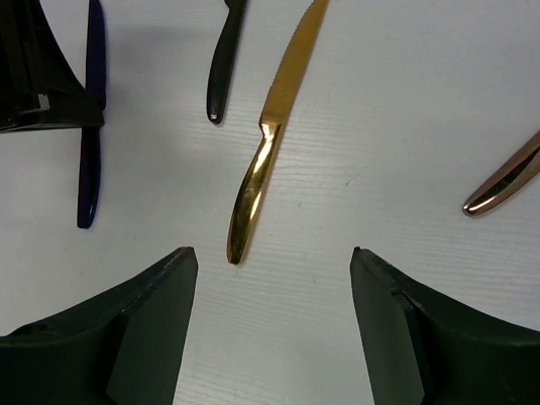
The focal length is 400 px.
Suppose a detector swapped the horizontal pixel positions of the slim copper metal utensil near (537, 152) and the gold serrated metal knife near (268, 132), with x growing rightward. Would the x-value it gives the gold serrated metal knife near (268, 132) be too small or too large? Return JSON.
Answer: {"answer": "too large"}
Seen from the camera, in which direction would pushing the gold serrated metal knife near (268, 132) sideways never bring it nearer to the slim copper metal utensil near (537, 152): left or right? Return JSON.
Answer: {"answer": "left"}
